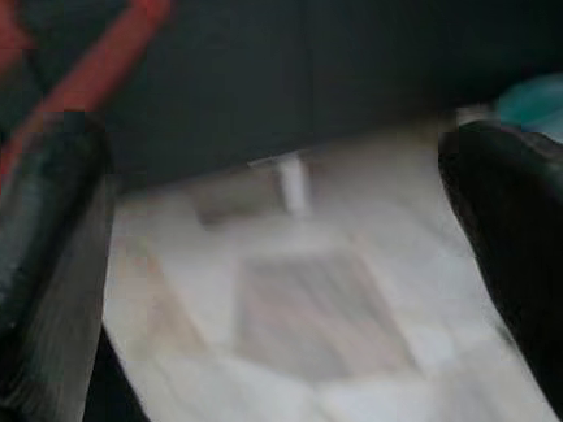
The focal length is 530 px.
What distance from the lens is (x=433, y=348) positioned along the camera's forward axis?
78.5cm

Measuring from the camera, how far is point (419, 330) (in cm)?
80.6

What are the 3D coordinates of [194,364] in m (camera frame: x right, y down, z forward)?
(-0.131, 0.230, 0.786)

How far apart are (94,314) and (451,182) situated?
6.8cm

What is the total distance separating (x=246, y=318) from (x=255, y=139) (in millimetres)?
284

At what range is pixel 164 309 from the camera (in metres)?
0.848

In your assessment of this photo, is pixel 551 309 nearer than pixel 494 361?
Yes

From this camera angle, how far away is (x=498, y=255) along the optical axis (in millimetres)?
87

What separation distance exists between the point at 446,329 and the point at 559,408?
30.32 inches

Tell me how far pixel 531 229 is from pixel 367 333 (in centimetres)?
75.4

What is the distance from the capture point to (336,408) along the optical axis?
0.726 meters

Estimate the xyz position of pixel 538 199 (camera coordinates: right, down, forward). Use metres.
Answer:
(0.035, -0.002, 0.075)

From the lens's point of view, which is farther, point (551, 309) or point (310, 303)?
point (310, 303)

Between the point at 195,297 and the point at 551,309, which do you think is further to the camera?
the point at 195,297

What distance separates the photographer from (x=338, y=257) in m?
0.908

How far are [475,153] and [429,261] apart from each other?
0.840m

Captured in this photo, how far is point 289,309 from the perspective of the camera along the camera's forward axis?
0.837 meters

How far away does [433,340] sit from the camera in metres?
0.793

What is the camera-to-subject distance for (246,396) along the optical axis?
2.440 ft

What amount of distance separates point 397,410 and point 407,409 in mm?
14

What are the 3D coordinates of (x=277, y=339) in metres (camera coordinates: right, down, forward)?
(-0.007, 0.194, 0.802)
